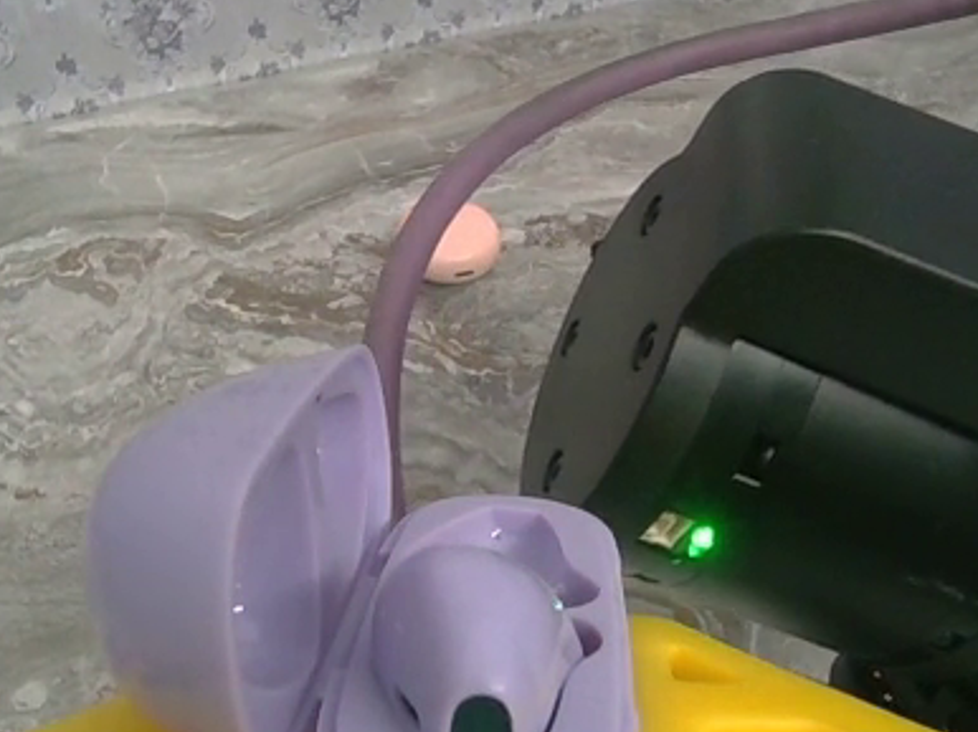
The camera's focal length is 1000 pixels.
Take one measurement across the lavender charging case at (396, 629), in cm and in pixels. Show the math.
Physical size ≈ 3.4 cm
Endpoints: (100, 629), (627, 629)
Size in pixels = 627 - 100 = 527 px
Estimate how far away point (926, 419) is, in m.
0.116
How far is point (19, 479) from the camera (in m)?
0.374
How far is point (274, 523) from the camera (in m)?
0.063
